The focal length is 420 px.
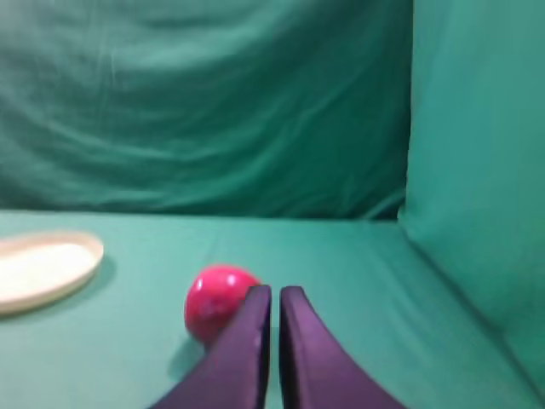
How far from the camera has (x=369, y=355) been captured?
420 mm

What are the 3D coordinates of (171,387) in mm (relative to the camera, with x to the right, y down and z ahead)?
(-90, 171, 382)

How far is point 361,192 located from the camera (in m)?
0.764

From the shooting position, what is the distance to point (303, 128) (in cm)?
72.4

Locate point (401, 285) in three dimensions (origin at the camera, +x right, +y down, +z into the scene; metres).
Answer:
(0.168, 0.114, 0.547)

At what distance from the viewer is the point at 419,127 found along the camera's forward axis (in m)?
0.652

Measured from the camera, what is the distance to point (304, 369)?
0.077m

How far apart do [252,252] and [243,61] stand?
1.023ft

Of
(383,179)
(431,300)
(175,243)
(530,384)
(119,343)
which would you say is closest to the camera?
(530,384)

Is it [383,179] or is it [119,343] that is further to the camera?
[383,179]

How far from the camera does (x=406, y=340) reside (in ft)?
1.453

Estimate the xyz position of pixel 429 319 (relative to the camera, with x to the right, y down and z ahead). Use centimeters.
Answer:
(17.8, 13.8, 47.7)

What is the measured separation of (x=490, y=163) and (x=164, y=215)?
55.2cm

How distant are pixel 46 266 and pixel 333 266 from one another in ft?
1.320

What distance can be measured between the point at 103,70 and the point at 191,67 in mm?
150

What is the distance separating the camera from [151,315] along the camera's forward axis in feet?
1.591

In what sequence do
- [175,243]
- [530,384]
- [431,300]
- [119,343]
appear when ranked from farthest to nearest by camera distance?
[175,243], [431,300], [119,343], [530,384]

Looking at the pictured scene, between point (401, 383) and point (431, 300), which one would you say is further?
point (431, 300)

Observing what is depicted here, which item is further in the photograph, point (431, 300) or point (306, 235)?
point (306, 235)

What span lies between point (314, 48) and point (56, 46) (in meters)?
0.426

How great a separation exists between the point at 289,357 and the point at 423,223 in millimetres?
588

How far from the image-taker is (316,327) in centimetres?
9.2

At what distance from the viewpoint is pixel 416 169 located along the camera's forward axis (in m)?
0.667
